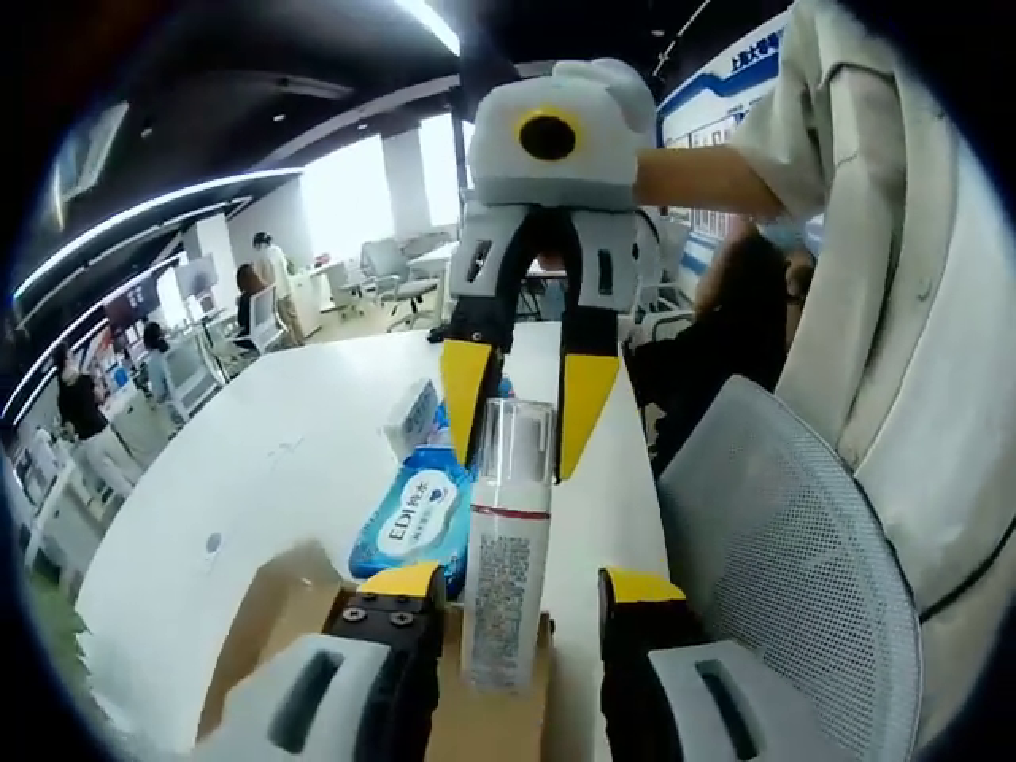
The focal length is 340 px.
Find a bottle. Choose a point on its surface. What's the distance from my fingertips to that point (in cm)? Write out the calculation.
Where the fingertips would meet: pixel (517, 543), depth: about 12.4 cm
Bottle: pixel (510, 515), depth: about 11.2 cm
Forward = object depth - fingertip depth = 11.2 - 12.4 = -1.2 cm
Right of the fingertips: about -0.2 cm
Down from the fingertips: about -1.6 cm
Total distance = sqrt(forward^2 + right^2 + down^2) = sqrt((-1.2)^2 + (-0.2)^2 + (-1.6)^2) = 2.0 cm
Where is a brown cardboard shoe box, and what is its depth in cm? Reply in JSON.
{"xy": [294, 594], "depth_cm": 23.5}
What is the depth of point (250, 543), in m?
0.317
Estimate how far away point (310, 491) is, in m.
0.397
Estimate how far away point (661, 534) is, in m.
0.311
